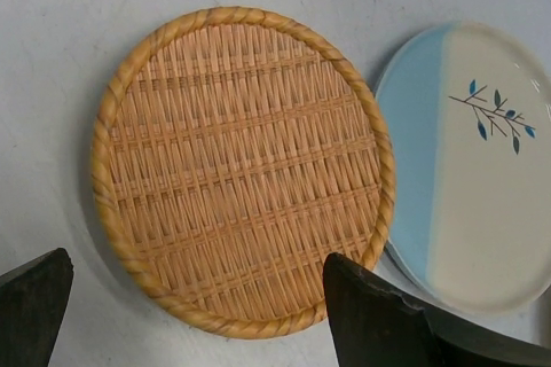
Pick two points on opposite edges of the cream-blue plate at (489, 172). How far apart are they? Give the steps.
Actual size ≈ 20.6 cm
Edges: (468, 24), (491, 311)
Apparent size = √((491 − 468)² + (311 − 24)²) = 288 px
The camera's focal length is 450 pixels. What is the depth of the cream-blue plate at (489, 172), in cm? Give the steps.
Distance = focal length × actual size ÷ apparent size = 450 × 20.6 ÷ 288 = 32.2 cm
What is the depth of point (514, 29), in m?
0.358
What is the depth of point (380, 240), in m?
0.262
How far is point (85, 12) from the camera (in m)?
0.235
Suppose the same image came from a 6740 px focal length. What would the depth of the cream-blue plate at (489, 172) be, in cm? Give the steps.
Distance = focal length × actual size ÷ apparent size = 6740 × 20.6 ÷ 288 = 482.1 cm
